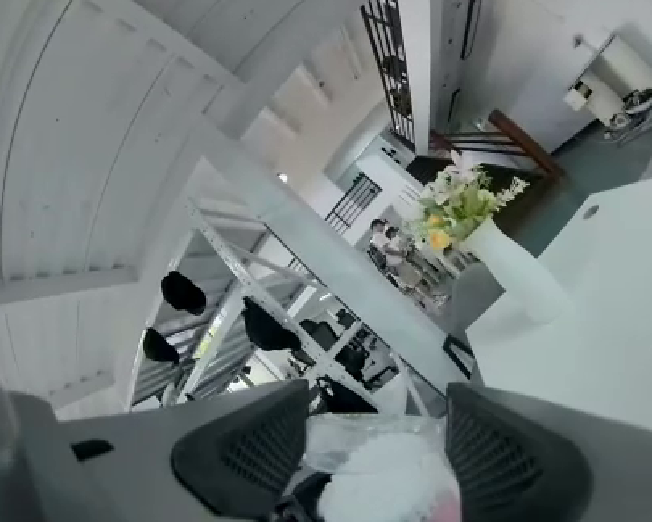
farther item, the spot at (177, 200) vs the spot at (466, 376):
The spot at (177, 200).
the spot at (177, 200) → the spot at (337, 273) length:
4.8 feet.
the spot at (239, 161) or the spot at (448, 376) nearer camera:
The spot at (448, 376).
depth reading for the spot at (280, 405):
0.3 feet.
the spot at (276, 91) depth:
5.4 feet.
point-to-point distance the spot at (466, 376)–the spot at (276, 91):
7.3 feet.
